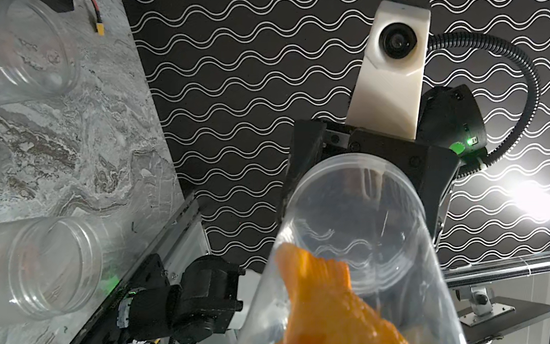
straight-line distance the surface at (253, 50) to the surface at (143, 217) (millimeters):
337
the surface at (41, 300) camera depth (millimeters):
250
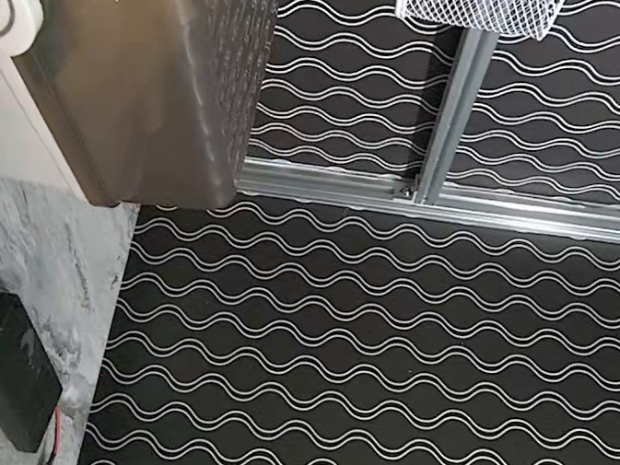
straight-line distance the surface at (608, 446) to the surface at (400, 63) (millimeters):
515
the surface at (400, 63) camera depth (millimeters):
712
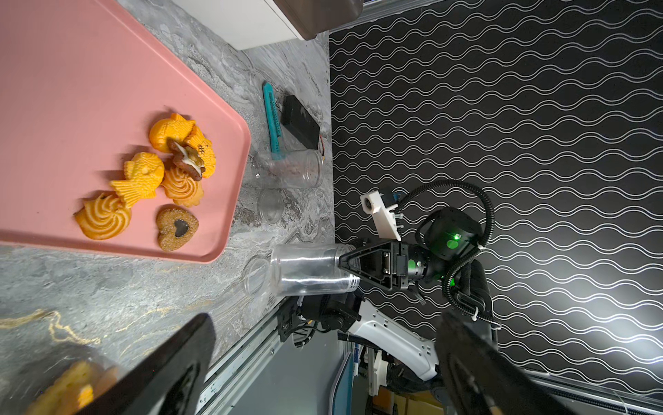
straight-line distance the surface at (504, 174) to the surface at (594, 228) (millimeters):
225
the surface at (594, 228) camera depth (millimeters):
576
